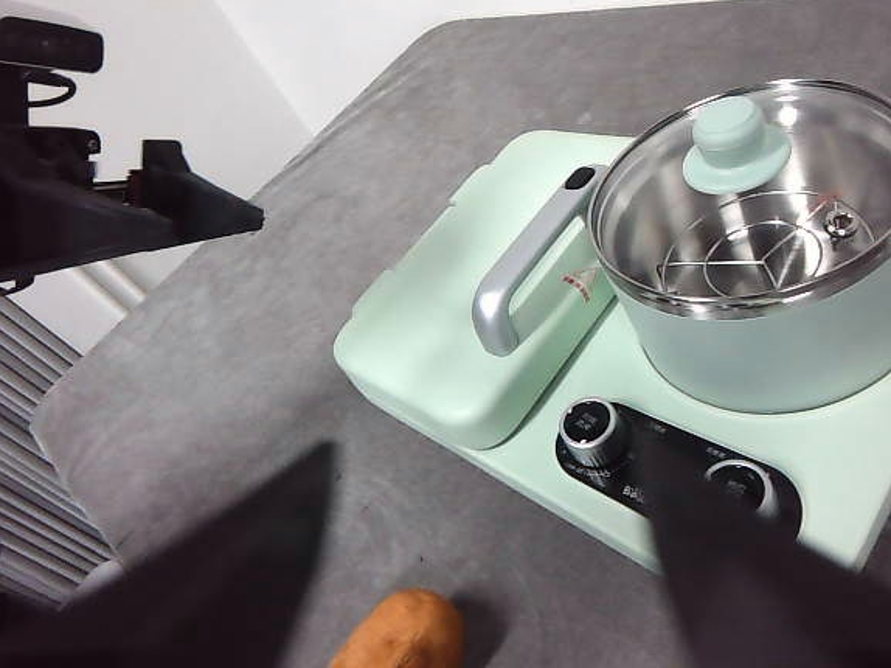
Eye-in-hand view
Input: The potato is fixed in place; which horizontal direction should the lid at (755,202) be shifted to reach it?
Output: left
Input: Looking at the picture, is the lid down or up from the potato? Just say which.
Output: up
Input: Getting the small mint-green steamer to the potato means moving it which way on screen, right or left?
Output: left
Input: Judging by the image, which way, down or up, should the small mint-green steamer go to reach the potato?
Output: down
